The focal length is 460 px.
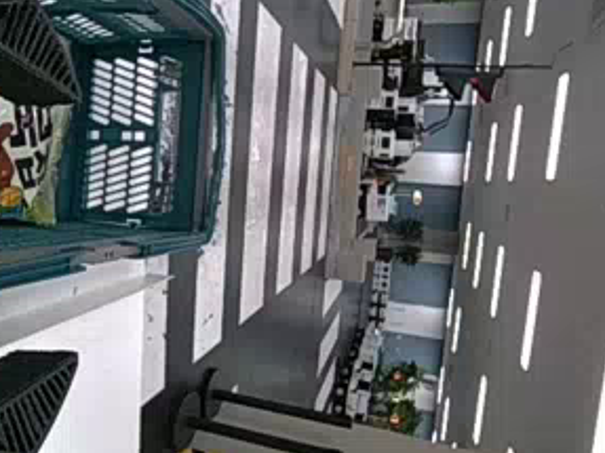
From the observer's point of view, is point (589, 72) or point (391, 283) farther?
point (391, 283)

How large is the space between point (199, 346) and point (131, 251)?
2478 mm

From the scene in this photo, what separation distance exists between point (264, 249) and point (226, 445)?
1540 mm

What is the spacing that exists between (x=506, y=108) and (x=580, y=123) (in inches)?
164.06

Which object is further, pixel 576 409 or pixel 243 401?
pixel 576 409

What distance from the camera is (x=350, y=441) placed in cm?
287.6

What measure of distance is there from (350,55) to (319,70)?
1478 millimetres

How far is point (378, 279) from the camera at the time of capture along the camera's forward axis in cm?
1457.0

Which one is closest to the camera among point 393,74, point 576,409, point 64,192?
point 64,192

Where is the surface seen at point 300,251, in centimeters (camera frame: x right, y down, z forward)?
(-3.9, 27.6, 502.4)

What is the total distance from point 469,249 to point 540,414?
7.115 metres

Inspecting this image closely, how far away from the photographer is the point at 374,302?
14626 millimetres

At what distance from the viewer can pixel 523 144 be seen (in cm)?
755.6

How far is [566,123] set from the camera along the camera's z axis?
18.491 feet

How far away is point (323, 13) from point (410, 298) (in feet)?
35.827

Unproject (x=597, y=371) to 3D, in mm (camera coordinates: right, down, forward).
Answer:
(2412, 1204, 4066)

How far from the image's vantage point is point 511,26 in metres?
9.237

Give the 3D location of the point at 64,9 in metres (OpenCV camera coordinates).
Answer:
(-0.198, -0.181, 0.357)

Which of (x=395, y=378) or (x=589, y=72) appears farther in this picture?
(x=395, y=378)

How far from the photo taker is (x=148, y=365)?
208.1 centimetres

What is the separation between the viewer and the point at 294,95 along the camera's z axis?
4.114 m

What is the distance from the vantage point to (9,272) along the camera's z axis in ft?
0.666

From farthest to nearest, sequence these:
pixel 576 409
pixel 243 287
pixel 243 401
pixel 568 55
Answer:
pixel 568 55 → pixel 576 409 → pixel 243 287 → pixel 243 401
